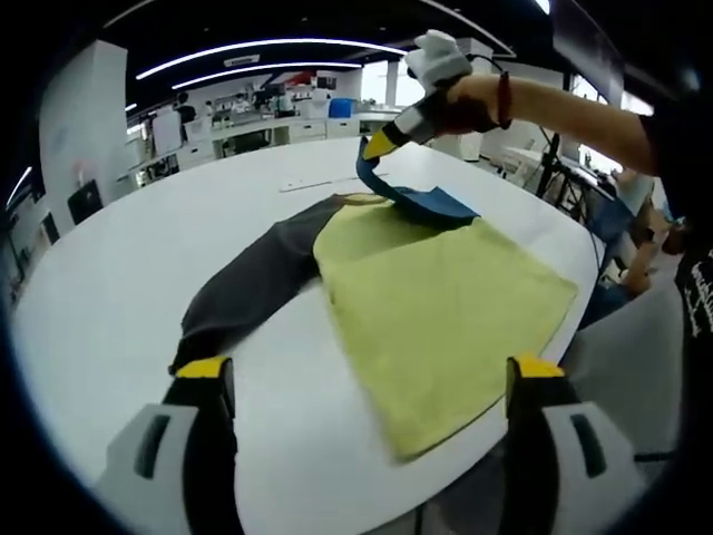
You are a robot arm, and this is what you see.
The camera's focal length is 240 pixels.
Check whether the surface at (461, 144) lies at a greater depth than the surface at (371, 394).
yep

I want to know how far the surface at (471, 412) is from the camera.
16.0 cm

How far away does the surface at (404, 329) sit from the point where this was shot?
23.2 cm

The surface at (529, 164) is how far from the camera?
167.8 cm

